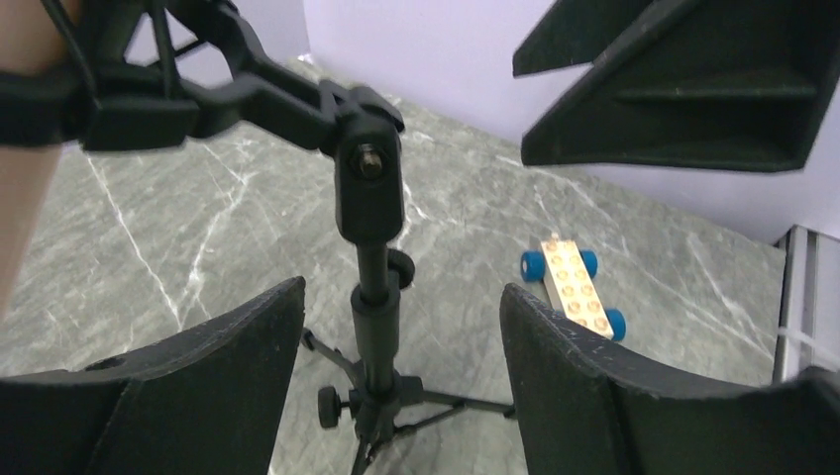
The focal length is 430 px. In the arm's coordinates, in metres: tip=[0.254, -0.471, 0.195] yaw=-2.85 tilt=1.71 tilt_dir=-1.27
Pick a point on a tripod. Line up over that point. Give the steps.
Tripod: pixel (386, 391)
Spot straight below the gripper: (401, 290)
Gap right in the picture ≈ -0.006 m
Gap up in the picture ≈ 0.006 m, after correcting for the viewing angle (in raw pixels, the point is below the landing spot)
Picture right, in the arm's axes = (cos(yaw), sin(yaw)) = (cos(-2.85), sin(-2.85)) = (-0.958, -0.287)
Picture up, in the arm's axes = (-sin(yaw), cos(yaw)) = (0.287, -0.958)
Move = gap right × picture right + gap up × picture up = -0.006 × (-0.958, -0.287) + 0.006 × (0.287, -0.958) = (0.007, -0.004) m
Goal = tip + move = (0.254, -0.471) + (0.007, -0.004) = (0.261, -0.475) m
Length of the move = √(0.007² + (-0.004)²) = 0.008 m
Lined up already (within 0.02 m)? 0.008 < 0.02, so yes
